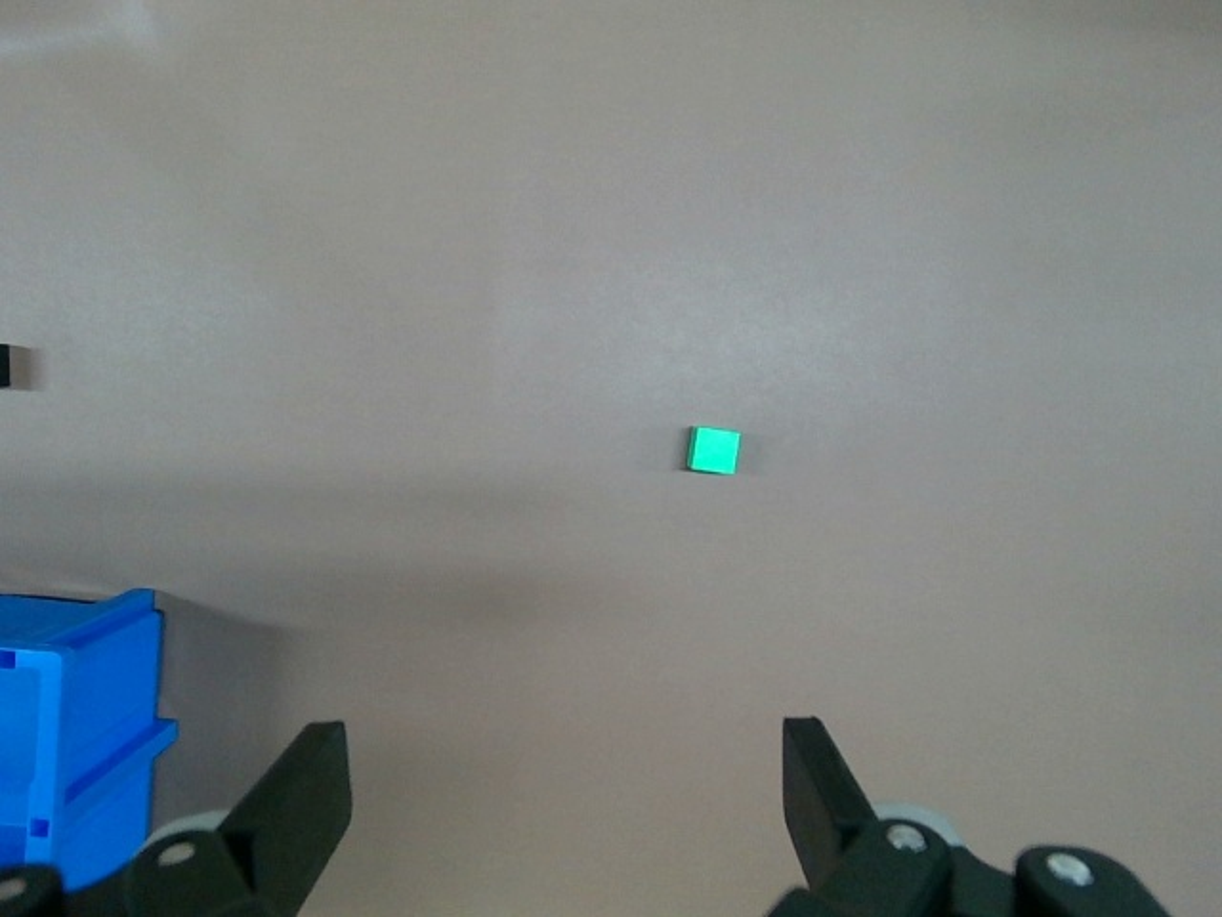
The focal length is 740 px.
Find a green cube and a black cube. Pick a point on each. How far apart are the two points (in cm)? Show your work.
Green cube: at (715, 451), depth ≈ 61.1 cm
Black cube: at (4, 365), depth ≈ 62.0 cm
Offset across the image ≈ 60.4 cm
Depth offset = 62.0 − 61.1 = 0.9 cm
Straight-line distance = √(offset across the image² + depth offset²) = √(60.4² + 0.9²) = 60.4 cm
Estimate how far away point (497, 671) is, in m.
0.66
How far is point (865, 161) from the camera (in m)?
0.62
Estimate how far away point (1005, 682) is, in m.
0.67
